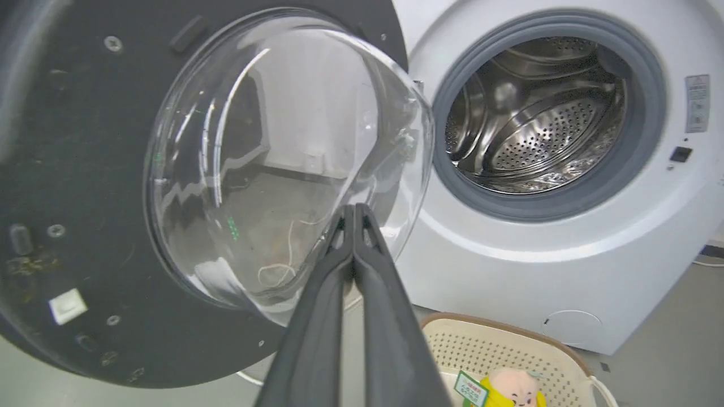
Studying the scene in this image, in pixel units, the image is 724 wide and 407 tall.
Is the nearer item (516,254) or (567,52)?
(516,254)

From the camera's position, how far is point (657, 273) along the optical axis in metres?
0.451

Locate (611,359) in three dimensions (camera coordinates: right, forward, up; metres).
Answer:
(0.573, 0.587, -0.368)

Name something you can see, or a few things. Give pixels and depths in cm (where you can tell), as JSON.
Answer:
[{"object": "steel drum", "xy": [537, 119], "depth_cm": 72.3}, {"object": "washing machine door", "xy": [74, 170]}]

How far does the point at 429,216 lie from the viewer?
1.839 ft

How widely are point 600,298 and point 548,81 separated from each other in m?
0.514

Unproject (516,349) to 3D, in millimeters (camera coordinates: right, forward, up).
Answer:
(298, 509, -289)

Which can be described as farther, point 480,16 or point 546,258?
point 546,258

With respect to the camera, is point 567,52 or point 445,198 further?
point 567,52

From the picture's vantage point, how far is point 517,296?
571mm

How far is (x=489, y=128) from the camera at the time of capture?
780 millimetres

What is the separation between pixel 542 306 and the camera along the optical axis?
22.17 inches

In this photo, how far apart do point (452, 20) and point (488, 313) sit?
1.940 feet

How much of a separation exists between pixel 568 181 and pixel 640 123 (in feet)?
0.438

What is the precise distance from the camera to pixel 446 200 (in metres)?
0.537

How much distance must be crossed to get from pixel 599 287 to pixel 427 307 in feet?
1.141

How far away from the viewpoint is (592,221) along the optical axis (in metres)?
0.466

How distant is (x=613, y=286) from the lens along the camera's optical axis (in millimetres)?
490
